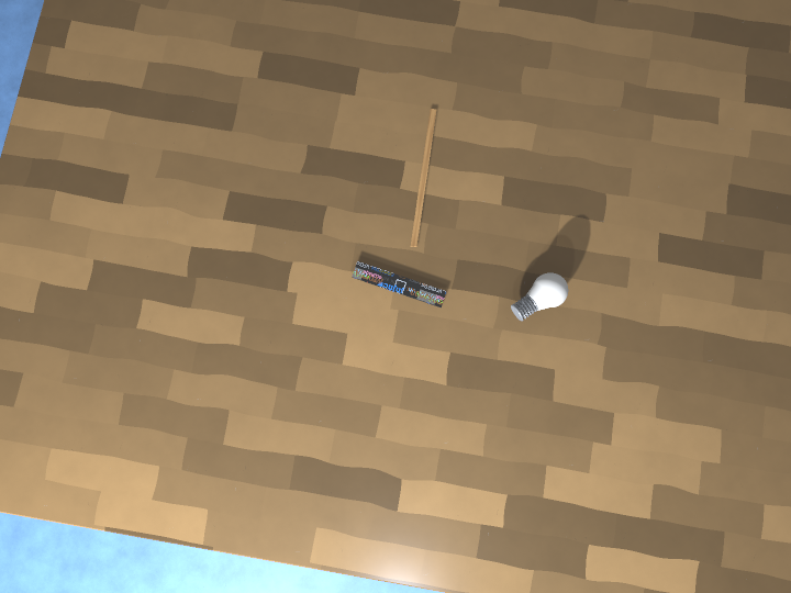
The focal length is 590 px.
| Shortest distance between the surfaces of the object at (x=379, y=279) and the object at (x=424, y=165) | 4.4cm |
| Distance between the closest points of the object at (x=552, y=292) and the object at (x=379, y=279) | 8.7cm |
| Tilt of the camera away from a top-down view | 8 deg |
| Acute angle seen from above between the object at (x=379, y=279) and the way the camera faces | 72 deg |
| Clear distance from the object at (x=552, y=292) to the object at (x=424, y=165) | 14.9cm |
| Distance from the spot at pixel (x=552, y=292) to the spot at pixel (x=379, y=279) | 22.6cm |
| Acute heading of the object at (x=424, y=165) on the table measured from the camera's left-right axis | 82 deg |
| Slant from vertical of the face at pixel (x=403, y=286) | 89 deg |
